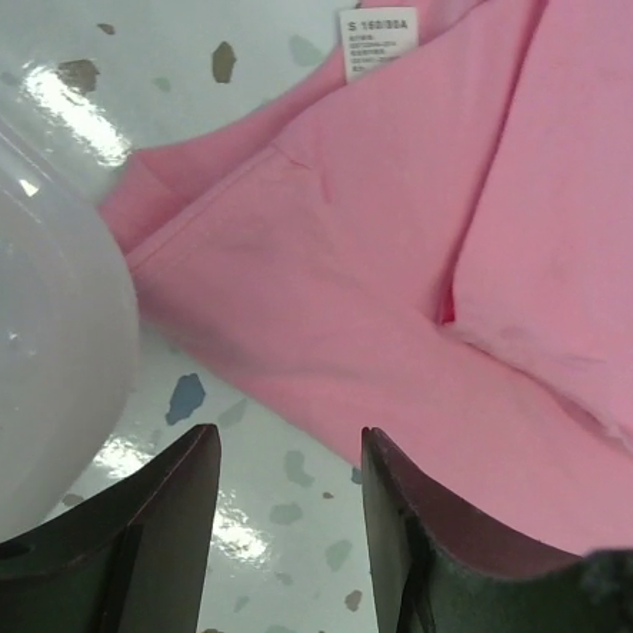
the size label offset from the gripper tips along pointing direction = 5.9 in.
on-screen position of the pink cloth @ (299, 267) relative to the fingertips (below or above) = Above.
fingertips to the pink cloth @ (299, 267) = 3.6 in.
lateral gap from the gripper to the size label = Right: 1.3 in.
